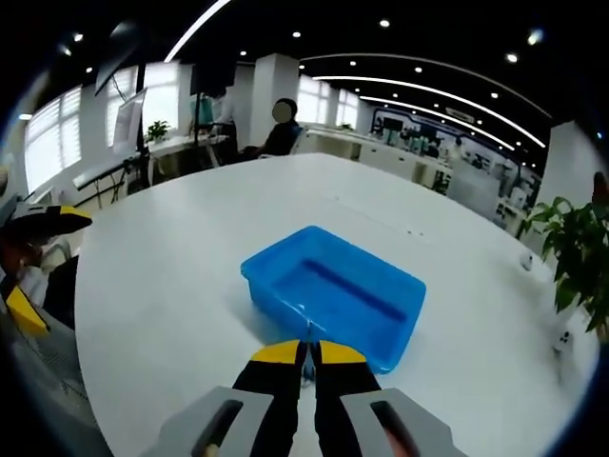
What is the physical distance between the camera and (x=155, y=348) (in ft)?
0.468

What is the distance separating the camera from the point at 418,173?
2299 millimetres

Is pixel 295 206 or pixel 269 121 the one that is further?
pixel 269 121

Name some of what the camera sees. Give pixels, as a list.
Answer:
- thin tweezers [309, 341]

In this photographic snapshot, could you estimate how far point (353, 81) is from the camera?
13.799 ft

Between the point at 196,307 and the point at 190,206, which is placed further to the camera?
the point at 190,206

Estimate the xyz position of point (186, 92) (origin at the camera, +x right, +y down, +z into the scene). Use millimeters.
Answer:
(-2462, -3051, 2663)

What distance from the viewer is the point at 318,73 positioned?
383.1cm

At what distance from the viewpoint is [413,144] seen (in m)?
4.138

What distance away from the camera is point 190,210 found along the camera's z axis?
382 millimetres

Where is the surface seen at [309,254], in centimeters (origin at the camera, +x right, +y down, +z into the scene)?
(0.3, 1.6, 27.5)

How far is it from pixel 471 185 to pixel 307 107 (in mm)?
4829

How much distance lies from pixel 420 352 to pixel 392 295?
79 millimetres

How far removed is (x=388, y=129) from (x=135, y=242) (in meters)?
5.268

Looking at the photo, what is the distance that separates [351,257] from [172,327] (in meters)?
0.227

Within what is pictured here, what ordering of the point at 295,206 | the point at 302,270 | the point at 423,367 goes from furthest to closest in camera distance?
1. the point at 295,206
2. the point at 302,270
3. the point at 423,367

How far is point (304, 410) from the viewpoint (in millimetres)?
127

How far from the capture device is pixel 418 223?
17.82 inches
